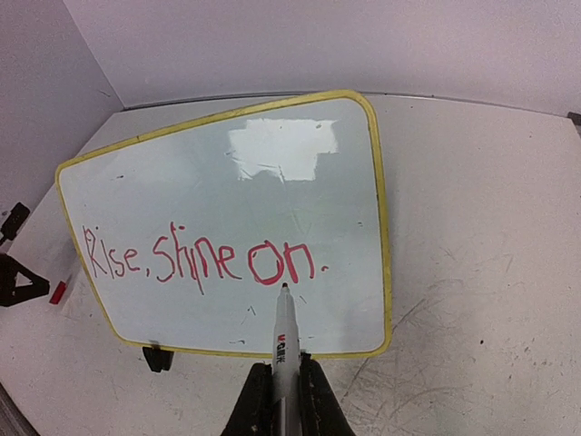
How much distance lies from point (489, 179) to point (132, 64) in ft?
2.727

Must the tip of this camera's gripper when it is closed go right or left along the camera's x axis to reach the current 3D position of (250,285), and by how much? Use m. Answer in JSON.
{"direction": "left", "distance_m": 0.028}

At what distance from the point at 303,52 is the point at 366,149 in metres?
0.438

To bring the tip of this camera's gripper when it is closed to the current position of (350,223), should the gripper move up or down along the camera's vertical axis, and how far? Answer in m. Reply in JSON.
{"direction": "up", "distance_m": 0.049}

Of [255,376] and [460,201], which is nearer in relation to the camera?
[255,376]

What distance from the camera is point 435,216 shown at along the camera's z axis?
13.22 inches

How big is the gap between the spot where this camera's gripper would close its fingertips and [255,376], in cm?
1.8

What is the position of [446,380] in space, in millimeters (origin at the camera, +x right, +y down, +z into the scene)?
(147, 144, 231)

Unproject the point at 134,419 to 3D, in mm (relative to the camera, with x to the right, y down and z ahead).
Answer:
(-165, 222, 274)

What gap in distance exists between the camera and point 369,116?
18.6 centimetres

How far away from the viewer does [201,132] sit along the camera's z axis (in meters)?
0.212

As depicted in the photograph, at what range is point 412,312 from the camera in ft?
0.917

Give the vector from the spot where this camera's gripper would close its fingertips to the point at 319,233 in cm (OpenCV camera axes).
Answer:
(2.3, -4.2, 12.3)

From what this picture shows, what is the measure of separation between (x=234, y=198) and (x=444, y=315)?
8.83 inches

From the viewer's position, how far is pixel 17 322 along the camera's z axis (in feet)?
1.330

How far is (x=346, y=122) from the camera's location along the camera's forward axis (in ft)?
0.623

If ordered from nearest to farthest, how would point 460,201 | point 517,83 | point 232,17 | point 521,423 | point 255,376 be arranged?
1. point 255,376
2. point 521,423
3. point 460,201
4. point 517,83
5. point 232,17

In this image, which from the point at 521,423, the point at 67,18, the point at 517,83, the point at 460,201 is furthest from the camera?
the point at 67,18

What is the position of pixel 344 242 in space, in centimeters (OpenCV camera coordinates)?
(4.3, 1.5, 21.5)

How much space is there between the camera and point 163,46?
0.617 meters

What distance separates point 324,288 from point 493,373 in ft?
0.610

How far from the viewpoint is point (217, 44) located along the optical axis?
576mm

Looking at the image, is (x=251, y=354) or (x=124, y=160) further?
(x=251, y=354)

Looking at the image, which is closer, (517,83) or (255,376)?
(255,376)

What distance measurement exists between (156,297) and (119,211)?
3.40 inches

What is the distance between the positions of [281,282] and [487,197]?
28.0cm

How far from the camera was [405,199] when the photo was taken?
36.0 centimetres
